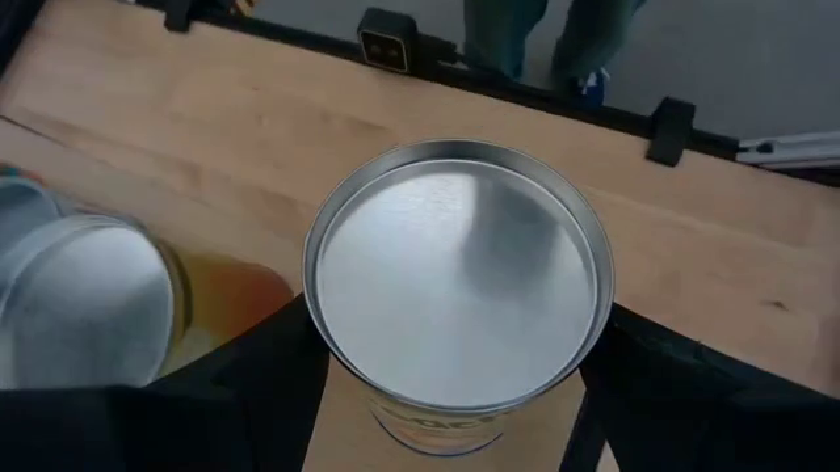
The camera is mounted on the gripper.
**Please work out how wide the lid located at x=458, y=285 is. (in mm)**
Around 67 millimeters across.

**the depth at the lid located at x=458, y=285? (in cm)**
About 9.7 centimeters from the camera.

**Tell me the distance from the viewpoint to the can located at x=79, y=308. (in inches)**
The depth is 5.4 inches.

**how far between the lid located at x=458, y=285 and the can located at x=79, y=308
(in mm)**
About 128 millimeters.

